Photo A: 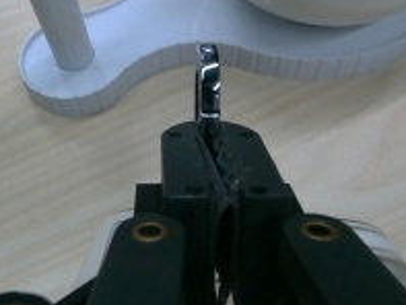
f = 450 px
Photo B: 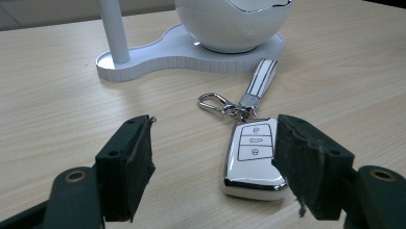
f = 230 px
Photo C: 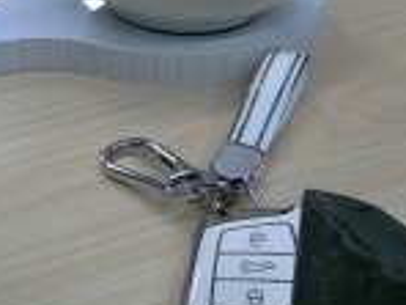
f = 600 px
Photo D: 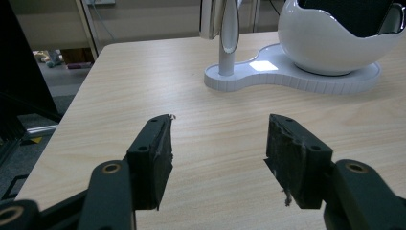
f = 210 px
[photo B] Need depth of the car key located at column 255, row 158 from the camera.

About 14.7 centimetres from the camera.

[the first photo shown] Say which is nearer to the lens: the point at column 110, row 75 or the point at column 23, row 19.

Pretty sure it's the point at column 110, row 75.

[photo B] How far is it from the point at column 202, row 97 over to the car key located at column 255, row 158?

My estimate is 9.4 centimetres.

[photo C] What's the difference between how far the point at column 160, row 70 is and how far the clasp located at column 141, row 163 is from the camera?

Close to 4.4 centimetres.

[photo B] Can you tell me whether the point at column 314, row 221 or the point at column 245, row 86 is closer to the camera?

The point at column 314, row 221 is closest.

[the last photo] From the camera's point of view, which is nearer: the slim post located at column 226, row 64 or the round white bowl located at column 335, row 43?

That would be the round white bowl.

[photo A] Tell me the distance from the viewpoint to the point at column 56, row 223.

That's 19.6 centimetres.

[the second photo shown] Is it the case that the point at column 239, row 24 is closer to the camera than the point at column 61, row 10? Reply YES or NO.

YES

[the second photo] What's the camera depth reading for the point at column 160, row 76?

25.8 centimetres.

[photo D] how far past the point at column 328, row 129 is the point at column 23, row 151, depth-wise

The point at column 23, row 151 sits 79.1 centimetres further back.

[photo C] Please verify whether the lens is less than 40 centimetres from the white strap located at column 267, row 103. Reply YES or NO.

YES

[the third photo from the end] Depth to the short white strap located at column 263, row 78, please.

About 22.6 centimetres from the camera.

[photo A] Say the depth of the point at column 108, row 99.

Depth: 21.8 centimetres.

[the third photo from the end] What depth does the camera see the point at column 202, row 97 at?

It's about 22.1 centimetres away.

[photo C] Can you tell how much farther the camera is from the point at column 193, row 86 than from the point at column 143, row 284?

9.6 centimetres farther.

